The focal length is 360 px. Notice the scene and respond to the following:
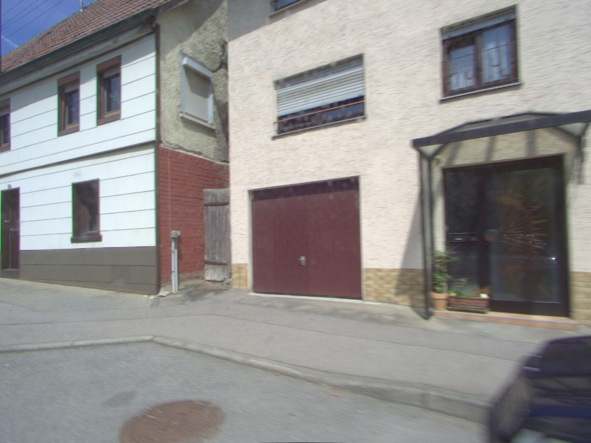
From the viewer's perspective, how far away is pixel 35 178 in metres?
9.25

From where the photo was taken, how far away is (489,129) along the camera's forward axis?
4.93 m

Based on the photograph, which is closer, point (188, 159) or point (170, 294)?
point (170, 294)

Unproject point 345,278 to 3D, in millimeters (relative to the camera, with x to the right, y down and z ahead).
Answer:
(886, 968, 6363)

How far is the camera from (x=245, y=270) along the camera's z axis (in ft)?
24.6

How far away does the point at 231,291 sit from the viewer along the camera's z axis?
7.46m

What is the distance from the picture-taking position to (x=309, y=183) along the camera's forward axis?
684 cm

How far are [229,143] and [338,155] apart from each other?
12.1ft

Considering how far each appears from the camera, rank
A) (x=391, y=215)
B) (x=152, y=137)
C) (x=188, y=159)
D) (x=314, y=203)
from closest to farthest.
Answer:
(x=391, y=215) → (x=314, y=203) → (x=152, y=137) → (x=188, y=159)

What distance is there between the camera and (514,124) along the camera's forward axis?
413 cm

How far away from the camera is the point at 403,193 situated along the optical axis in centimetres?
576

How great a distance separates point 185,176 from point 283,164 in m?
2.22

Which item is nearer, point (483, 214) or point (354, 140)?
point (483, 214)

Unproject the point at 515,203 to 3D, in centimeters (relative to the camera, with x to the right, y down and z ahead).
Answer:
(308, -23, 504)

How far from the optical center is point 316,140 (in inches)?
263

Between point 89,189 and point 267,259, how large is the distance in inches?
187

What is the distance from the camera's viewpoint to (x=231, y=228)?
7763mm

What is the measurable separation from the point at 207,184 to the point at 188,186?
626 mm

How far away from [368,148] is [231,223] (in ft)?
10.8

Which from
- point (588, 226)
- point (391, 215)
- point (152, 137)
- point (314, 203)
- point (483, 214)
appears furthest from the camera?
point (152, 137)

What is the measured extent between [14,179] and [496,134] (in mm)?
11269

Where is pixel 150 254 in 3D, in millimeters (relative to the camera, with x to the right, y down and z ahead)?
(-2850, 616, 7142)
